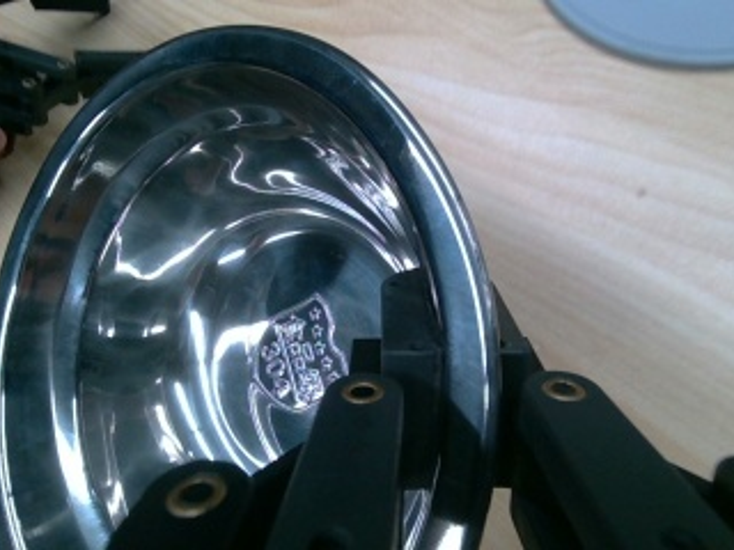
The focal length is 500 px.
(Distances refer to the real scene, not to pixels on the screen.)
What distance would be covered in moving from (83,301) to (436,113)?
16.7cm

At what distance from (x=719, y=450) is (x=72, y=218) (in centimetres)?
21.7

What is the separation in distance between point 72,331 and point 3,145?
182 millimetres

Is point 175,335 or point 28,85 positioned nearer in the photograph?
point 175,335

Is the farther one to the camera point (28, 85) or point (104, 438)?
point (28, 85)

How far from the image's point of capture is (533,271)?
0.657ft

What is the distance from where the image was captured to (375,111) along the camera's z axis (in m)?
0.081

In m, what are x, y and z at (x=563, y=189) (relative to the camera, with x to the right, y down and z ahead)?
(0.083, -0.036, 0.206)

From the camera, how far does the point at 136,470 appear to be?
5.60 inches

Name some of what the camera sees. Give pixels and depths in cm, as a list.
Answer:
- small crest-shaped stamp (301,354): 13.4 cm
- steel bowl (241,301): 14.6 cm

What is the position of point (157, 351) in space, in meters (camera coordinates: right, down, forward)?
(-0.062, 0.023, 0.151)

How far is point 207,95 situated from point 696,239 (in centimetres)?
18.1

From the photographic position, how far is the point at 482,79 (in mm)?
232

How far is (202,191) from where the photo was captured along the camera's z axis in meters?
0.139

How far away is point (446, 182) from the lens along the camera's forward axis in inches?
2.97

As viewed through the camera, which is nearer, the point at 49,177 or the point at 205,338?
the point at 49,177

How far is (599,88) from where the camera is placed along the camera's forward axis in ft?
0.703

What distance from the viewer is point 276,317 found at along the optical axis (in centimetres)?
14.0
